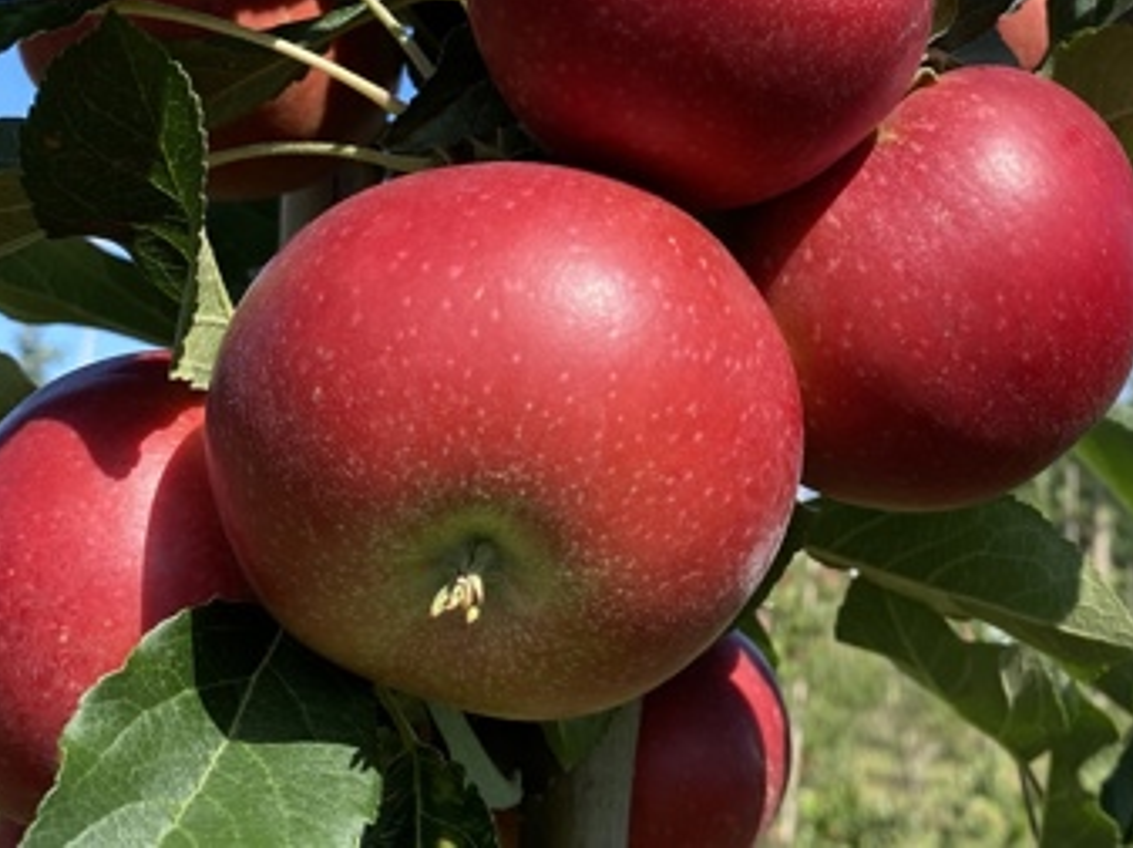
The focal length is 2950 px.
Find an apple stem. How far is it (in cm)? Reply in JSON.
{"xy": [260, 42], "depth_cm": 43.9}
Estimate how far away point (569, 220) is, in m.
0.394
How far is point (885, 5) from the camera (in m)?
0.409
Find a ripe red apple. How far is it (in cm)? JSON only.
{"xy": [502, 439], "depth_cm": 38.2}
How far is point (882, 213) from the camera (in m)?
0.423
